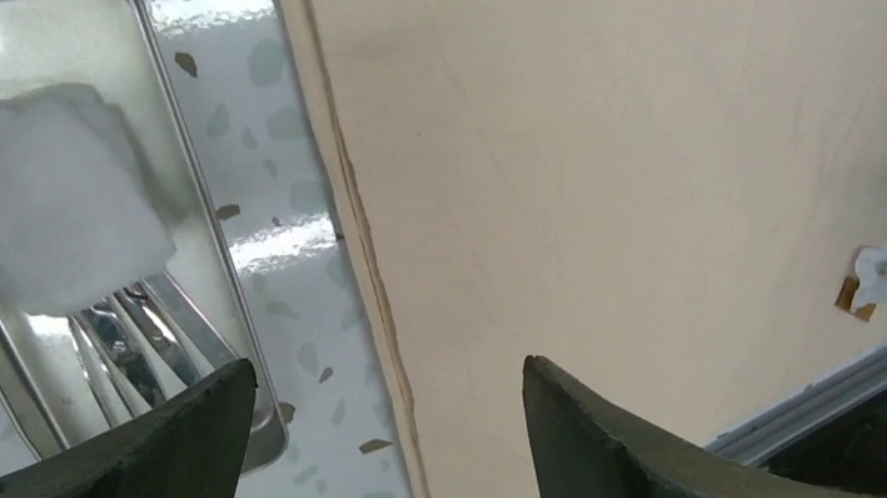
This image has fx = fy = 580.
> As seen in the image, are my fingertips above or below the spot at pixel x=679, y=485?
above
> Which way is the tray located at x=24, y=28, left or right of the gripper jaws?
left
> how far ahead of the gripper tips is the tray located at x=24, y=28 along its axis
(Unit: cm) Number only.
11.1
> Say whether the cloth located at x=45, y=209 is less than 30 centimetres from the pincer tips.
yes
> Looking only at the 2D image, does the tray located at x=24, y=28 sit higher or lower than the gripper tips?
higher
